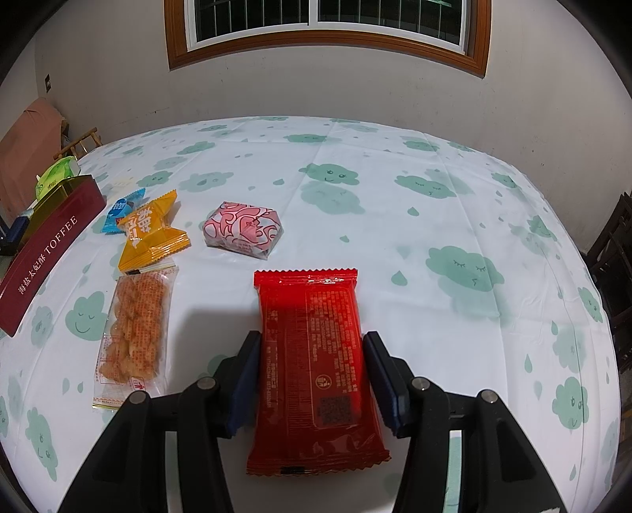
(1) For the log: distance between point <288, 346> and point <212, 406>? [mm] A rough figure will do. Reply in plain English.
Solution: Close to 50 mm.
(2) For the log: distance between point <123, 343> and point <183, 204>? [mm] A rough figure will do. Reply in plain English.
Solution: Close to 160 mm.
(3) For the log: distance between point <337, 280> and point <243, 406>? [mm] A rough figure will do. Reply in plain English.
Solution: Close to 87 mm.
